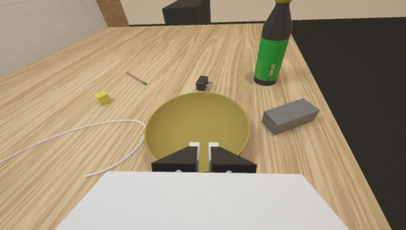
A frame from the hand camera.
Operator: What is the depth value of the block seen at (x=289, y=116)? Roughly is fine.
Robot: ~28 cm
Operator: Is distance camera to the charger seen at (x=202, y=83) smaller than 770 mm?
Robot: yes
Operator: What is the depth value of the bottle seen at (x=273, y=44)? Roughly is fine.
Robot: ~33 cm
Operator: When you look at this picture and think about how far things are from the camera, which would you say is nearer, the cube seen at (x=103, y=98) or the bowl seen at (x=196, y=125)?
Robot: the bowl
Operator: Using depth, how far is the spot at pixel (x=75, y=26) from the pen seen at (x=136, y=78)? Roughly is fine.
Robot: ~69 cm
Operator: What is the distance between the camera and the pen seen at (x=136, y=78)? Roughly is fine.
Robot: ~47 cm
